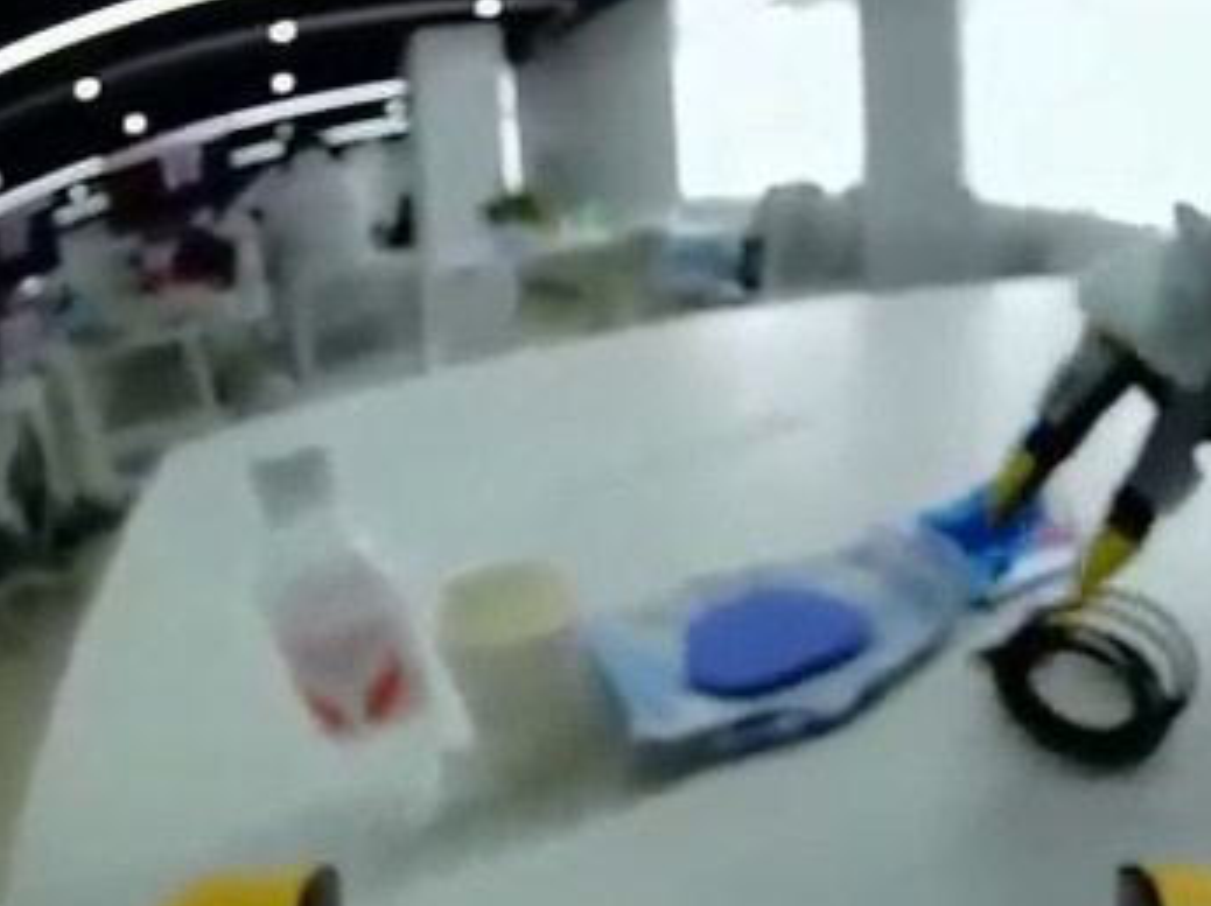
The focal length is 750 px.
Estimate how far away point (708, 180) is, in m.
4.089
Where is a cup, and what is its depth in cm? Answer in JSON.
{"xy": [537, 704], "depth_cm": 31.4}
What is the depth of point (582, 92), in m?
4.777
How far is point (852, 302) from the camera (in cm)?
136.8
